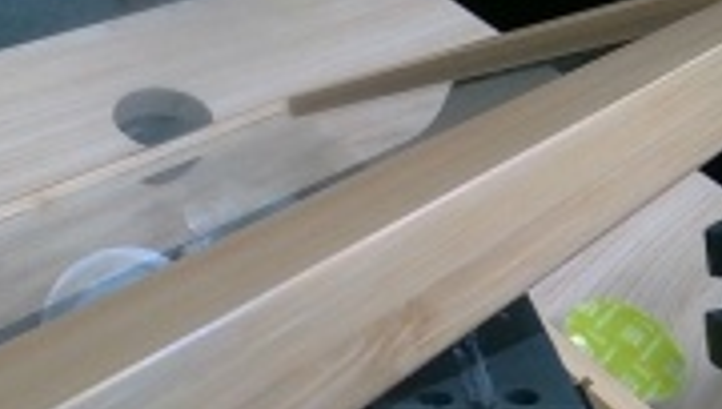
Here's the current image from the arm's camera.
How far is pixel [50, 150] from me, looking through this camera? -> Maybe 413 mm.
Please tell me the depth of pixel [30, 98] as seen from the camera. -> Its depth is about 437 mm.
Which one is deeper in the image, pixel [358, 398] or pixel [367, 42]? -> I'd go with pixel [367, 42].
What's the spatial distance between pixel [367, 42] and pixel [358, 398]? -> About 484 mm, straight-line.
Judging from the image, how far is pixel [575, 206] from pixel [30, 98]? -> I get 390 mm.
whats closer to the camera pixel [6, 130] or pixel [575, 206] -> Pixel [575, 206].
